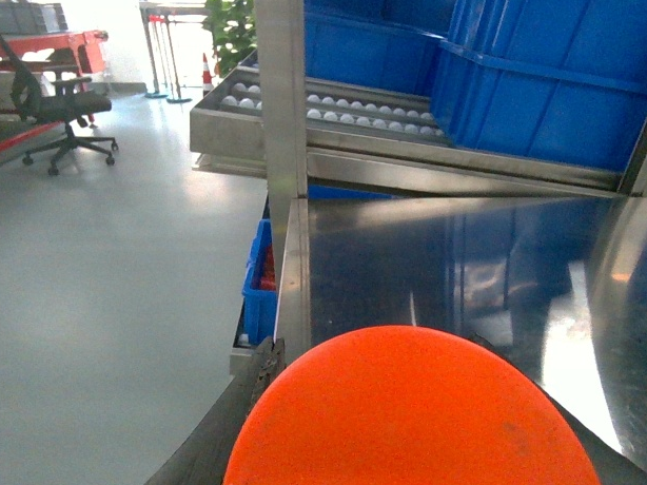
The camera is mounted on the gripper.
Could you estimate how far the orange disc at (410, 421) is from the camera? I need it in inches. Approx. 2.5 in
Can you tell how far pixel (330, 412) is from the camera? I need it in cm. Approx. 6.5 cm
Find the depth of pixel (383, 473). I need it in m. Approx. 0.059 m
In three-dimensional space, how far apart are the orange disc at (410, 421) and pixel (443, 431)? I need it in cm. Approx. 0.5 cm
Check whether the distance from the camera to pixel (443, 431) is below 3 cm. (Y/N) N
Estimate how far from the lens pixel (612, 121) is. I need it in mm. Approx. 750 mm
